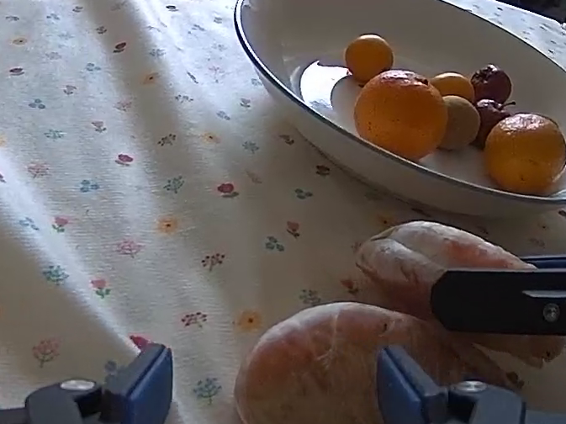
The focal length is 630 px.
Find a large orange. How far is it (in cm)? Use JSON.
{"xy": [400, 109], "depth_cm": 25.7}
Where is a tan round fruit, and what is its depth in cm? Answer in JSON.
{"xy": [461, 117], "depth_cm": 28.5}
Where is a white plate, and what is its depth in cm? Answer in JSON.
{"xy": [297, 26], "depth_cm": 32.2}
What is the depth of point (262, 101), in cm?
30.1
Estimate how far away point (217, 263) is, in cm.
21.0
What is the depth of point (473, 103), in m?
0.308
